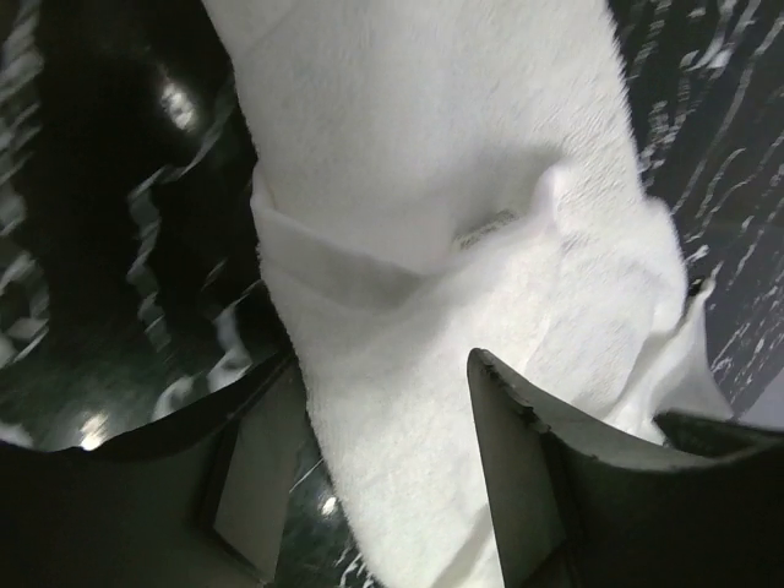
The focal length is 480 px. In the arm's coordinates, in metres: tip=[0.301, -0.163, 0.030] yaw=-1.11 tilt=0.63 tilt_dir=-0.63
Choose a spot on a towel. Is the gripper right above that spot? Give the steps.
Towel: at (453, 205)
Where the gripper would land: (371, 342)
Error right in the image ≈ 0.034 m
Error up in the image ≈ 0.039 m
Image right, in the arm's axes = (cos(yaw), sin(yaw)) = (cos(-1.11), sin(-1.11)) = (0.445, -0.896)
Image up, in the arm's axes = (-sin(yaw), cos(yaw)) = (0.896, 0.445)
Move = error right × image right + error up × image up = 0.034 × (0.445, -0.896) + 0.039 × (0.896, 0.445) = (0.050, -0.013) m
New position = tip + move = (0.301, -0.163) + (0.050, -0.013) = (0.351, -0.176) m
Length of the move = √(0.050² + (-0.013)²) = 0.052 m
Lined up (within 0.02 m)? 0.052 ≥ 0.02, so no
